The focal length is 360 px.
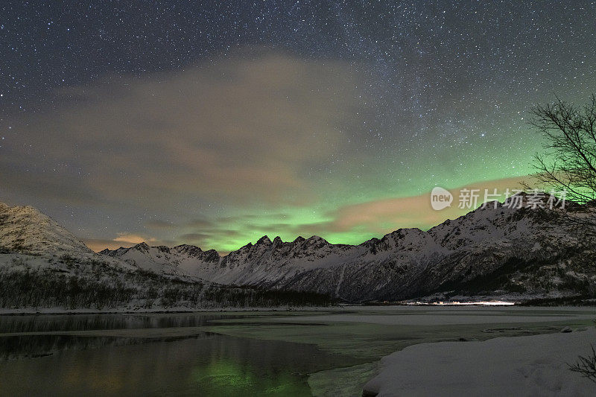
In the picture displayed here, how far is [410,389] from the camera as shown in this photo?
1442 cm

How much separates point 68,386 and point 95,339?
29.3 m

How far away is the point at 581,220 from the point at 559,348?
301 inches

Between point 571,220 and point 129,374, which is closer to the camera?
point 571,220

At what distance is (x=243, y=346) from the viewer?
35969mm

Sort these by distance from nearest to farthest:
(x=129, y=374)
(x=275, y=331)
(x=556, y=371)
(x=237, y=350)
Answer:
(x=556, y=371), (x=129, y=374), (x=237, y=350), (x=275, y=331)

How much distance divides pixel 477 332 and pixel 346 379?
3439 centimetres

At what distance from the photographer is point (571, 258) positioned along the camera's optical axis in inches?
523

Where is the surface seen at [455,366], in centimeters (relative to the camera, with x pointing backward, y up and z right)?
(-1780, -838, 788)

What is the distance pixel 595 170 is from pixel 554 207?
216 centimetres

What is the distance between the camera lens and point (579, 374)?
12.1 m

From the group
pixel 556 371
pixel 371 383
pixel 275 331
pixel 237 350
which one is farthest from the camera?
pixel 275 331

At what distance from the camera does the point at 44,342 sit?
40500mm

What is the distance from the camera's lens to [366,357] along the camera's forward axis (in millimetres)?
27547

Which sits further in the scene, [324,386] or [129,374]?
[129,374]

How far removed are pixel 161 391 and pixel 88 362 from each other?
12.7 meters

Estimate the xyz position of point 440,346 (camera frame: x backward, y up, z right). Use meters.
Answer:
(-26.62, -11.09, 10.67)

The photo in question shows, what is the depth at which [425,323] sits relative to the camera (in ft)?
231

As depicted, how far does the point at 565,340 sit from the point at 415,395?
37.3 feet

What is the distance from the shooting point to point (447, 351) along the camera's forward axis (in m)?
23.1

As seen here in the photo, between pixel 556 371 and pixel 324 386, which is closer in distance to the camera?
pixel 556 371

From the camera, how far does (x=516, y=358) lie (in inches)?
675

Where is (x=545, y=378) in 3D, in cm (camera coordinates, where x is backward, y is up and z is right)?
(-1312, -665, 913)
